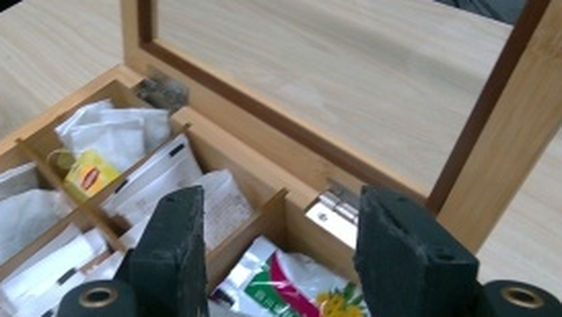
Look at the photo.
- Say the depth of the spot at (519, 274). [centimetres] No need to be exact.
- Close to 26 cm.
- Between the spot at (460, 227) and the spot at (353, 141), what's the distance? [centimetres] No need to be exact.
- Somewhere around 6 cm.
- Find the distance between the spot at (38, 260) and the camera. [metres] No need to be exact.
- I'd estimate 0.20 m.
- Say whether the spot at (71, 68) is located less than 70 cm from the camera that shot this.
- yes
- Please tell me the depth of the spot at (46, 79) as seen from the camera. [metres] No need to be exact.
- Roughly 0.40 m from the viewpoint.
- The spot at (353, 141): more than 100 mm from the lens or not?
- yes
